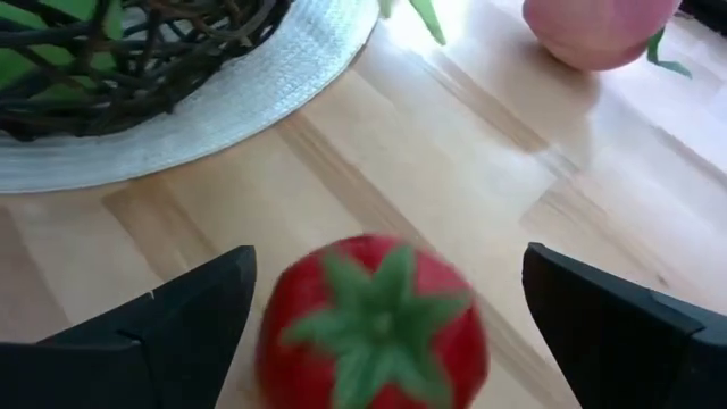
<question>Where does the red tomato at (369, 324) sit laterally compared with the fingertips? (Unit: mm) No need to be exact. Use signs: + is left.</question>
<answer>8</answer>
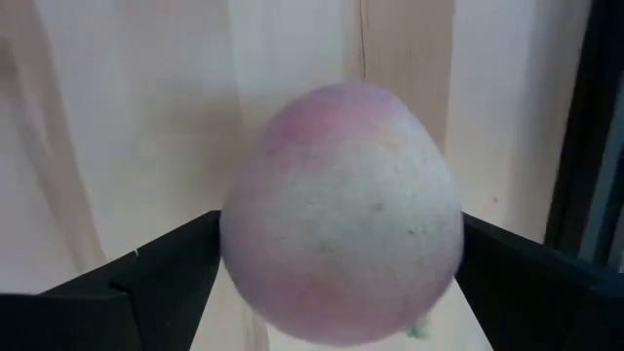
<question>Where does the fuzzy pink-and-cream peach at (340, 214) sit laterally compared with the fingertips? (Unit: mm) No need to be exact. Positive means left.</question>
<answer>3</answer>
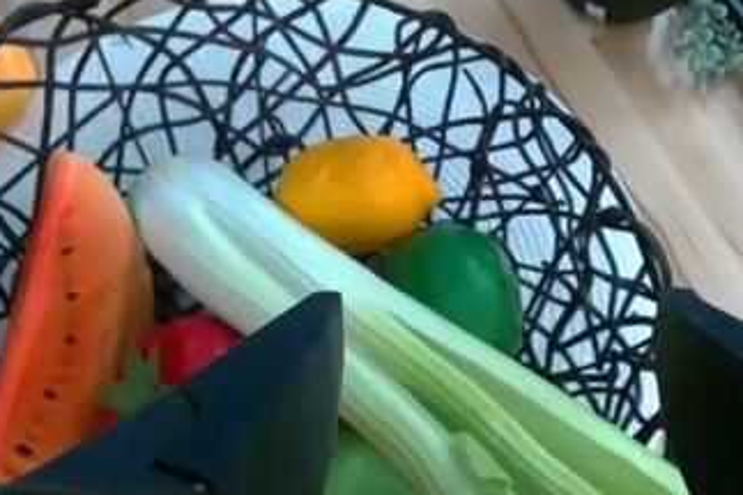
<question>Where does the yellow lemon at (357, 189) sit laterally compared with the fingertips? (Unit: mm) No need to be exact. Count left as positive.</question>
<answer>50</answer>
